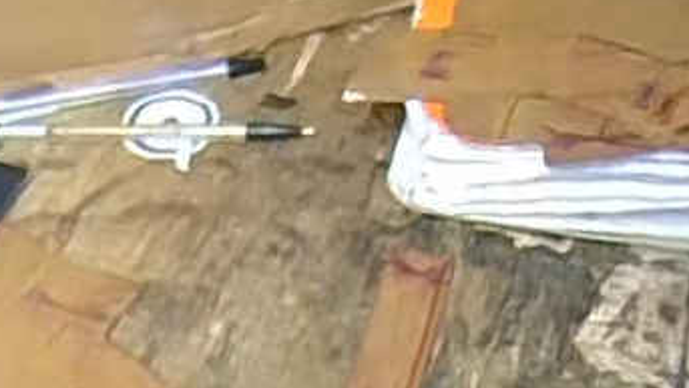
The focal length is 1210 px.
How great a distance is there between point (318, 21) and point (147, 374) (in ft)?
0.618

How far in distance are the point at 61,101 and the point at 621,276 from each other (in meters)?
0.243

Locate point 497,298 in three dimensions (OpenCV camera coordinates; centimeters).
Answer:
(5.6, 3.8, 44.3)

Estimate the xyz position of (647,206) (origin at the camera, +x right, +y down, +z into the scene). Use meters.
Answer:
(0.112, 0.005, 0.439)

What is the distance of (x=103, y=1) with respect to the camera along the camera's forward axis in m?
0.491

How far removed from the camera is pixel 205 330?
446mm

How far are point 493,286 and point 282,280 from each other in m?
0.078

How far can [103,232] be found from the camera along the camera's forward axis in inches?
18.94

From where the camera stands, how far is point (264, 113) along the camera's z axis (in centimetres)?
51.8

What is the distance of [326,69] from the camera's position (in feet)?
1.783

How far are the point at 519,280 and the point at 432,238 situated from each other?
0.039 meters

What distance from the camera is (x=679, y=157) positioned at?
0.431 metres

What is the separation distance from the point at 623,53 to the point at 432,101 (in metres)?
0.077

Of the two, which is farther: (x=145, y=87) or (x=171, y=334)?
(x=145, y=87)

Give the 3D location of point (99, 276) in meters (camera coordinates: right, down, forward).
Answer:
(-0.090, 0.030, 0.465)

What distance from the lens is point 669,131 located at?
0.433 m

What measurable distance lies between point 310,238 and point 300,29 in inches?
4.63

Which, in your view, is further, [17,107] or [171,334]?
[17,107]

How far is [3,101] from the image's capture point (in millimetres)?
519

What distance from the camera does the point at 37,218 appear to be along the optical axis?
19.22 inches

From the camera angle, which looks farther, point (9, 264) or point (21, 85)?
point (21, 85)
